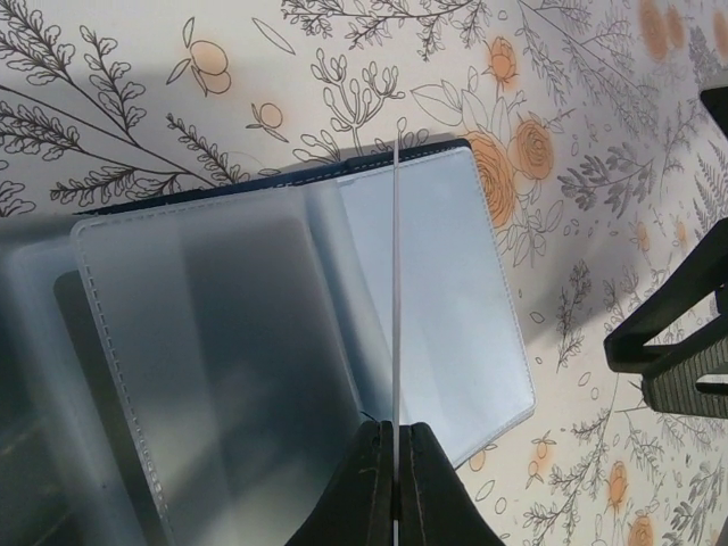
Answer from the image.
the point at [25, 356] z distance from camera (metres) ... 0.092
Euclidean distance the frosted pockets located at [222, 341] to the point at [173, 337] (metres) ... 0.010
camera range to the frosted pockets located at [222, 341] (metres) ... 0.105
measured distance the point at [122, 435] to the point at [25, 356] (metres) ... 0.022
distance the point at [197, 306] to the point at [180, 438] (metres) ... 0.026
